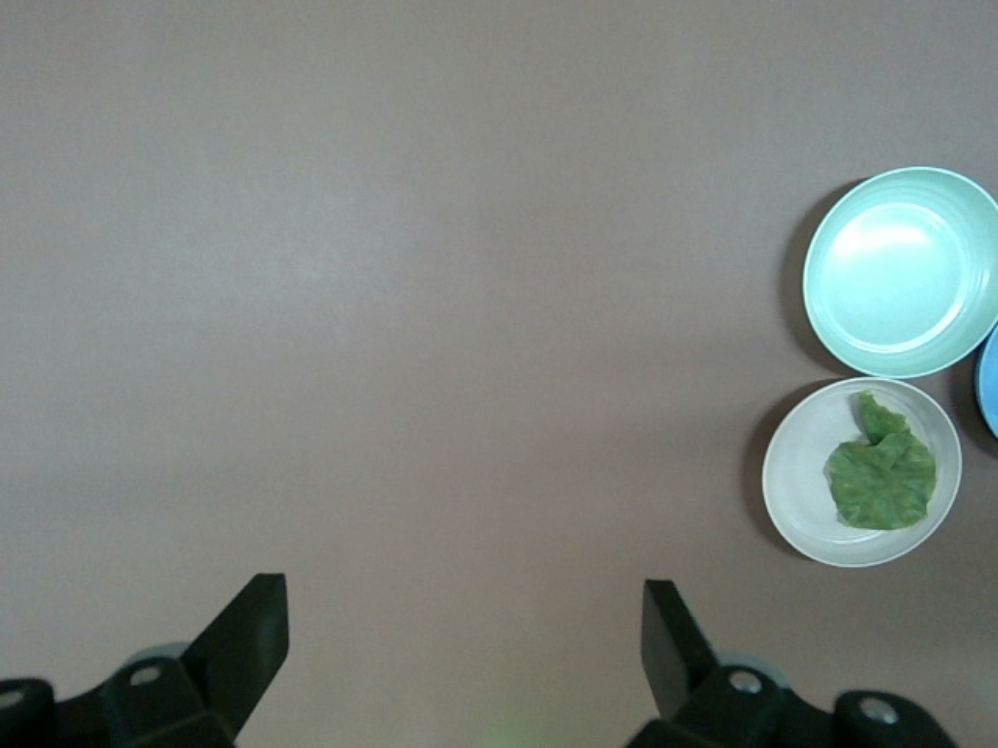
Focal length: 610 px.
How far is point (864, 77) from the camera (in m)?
0.563
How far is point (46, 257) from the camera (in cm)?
59.8
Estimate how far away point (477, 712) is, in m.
0.673
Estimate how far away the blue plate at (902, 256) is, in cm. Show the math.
Physical span ≈ 19.6 cm
Opposite edges: (900, 170), (900, 377)
Span in pixels = 377 - 170 = 207 px
Depth = focal length · physical span / span in pixels = 610 · 19.6 / 207 = 57.8 cm
